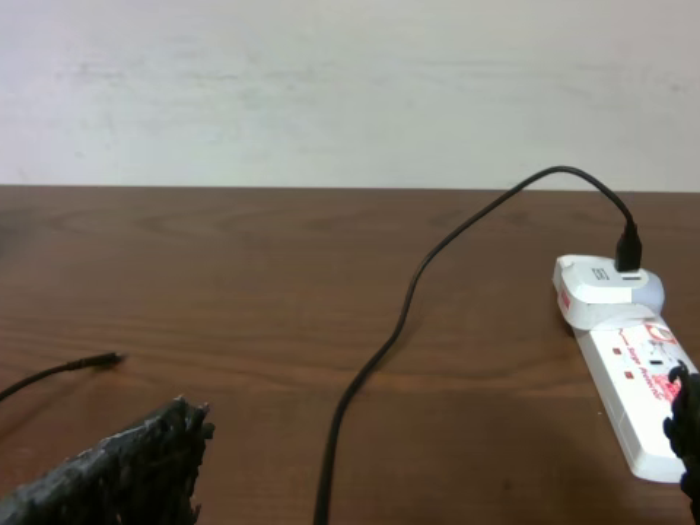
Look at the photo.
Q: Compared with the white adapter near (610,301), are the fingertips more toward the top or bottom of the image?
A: bottom
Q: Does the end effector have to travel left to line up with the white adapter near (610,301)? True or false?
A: false
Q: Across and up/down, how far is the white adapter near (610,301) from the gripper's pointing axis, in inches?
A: 5.1 inches right and 3.5 inches down
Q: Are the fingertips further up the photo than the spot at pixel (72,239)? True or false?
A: false
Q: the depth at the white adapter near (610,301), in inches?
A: ~12.8 inches
